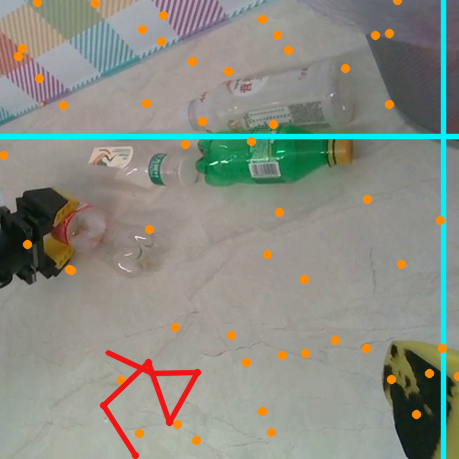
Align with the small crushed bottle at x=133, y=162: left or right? left
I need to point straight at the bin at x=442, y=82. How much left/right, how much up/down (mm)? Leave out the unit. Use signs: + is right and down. (183, -26)
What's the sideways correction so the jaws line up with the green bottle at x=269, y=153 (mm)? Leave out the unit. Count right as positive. 91
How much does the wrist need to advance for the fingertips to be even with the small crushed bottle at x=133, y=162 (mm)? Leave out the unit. 426
